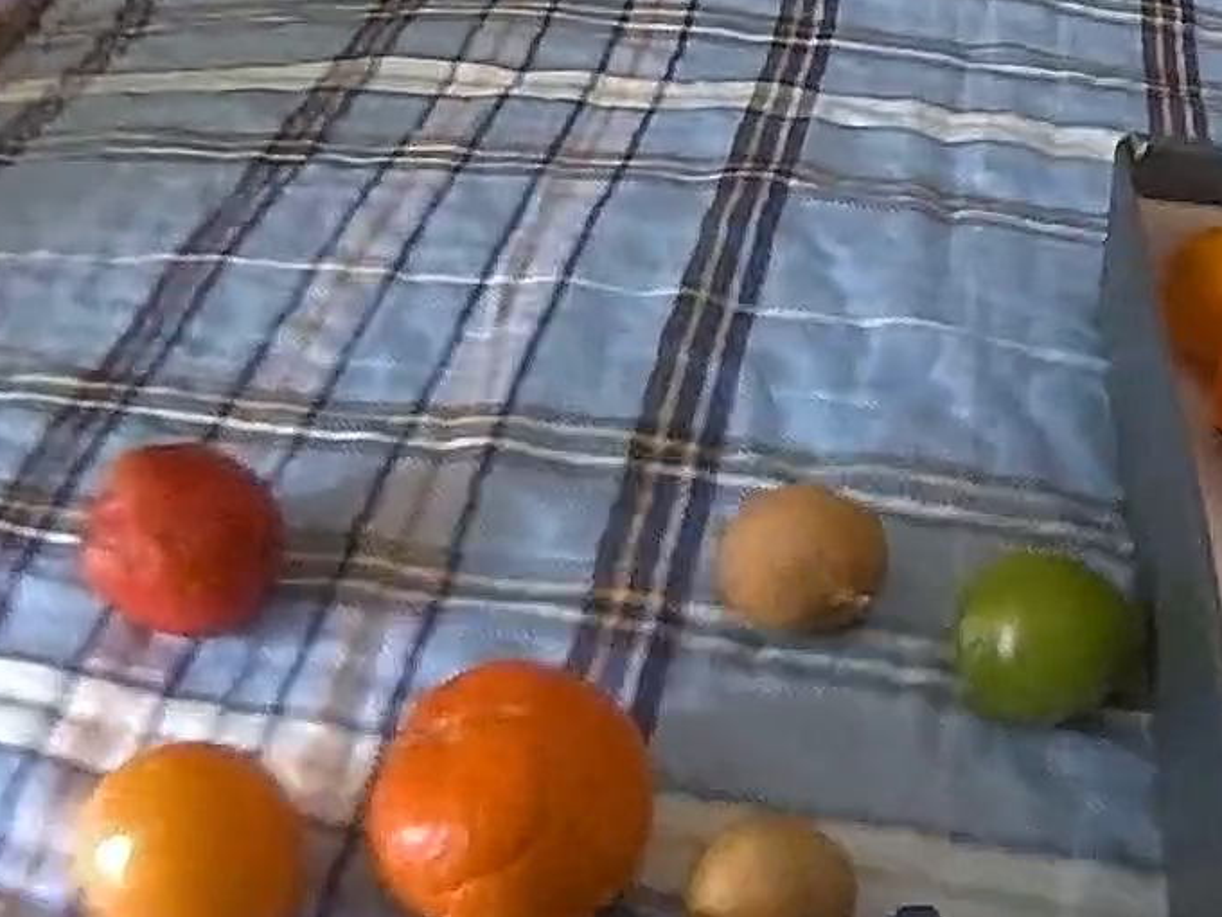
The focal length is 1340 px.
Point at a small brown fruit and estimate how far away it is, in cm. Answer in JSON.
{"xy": [771, 907], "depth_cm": 16.6}
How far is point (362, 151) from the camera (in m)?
0.322
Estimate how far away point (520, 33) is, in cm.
36.1
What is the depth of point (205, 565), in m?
0.202
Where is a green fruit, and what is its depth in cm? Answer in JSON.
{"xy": [1046, 637], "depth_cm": 19.4}
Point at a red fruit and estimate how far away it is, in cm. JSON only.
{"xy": [184, 538], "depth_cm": 20.0}
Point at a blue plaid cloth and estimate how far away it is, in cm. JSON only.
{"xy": [417, 229], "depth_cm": 29.6}
